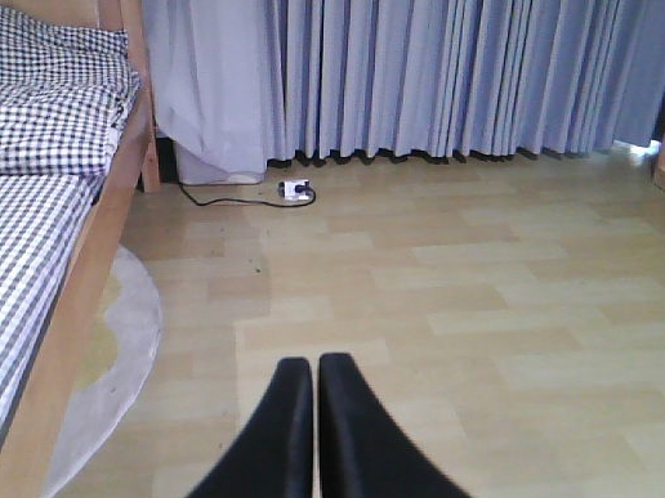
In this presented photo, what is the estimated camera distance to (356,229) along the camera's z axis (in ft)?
7.121

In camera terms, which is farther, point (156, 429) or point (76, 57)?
point (76, 57)

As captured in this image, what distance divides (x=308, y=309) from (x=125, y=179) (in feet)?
2.003

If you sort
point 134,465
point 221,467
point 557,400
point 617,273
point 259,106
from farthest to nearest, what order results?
point 259,106
point 617,273
point 557,400
point 134,465
point 221,467

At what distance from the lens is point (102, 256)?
1.378 meters

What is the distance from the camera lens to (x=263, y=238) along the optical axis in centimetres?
209.2

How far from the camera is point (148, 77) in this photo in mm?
2186

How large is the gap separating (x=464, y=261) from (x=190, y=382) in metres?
0.949

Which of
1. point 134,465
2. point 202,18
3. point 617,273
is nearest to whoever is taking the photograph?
point 134,465

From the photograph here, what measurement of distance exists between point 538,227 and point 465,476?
117.4cm

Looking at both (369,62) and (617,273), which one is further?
(369,62)

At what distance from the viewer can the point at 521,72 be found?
2.563 metres

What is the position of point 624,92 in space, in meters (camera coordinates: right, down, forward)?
(1.212, -0.656, 2.712)

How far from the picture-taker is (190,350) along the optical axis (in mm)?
1571

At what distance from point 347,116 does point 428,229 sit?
0.654 metres

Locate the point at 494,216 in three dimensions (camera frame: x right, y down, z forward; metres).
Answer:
(0.572, -0.115, 2.287)

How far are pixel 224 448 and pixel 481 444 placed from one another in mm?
529

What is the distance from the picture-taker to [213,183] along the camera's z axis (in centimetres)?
244.9

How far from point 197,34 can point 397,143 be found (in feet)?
3.037

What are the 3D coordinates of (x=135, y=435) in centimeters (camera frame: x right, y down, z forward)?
(-40.8, 38.8, 132.1)

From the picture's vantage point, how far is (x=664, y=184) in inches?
99.55

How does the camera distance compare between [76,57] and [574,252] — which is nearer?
[76,57]

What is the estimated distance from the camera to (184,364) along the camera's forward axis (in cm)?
152.1
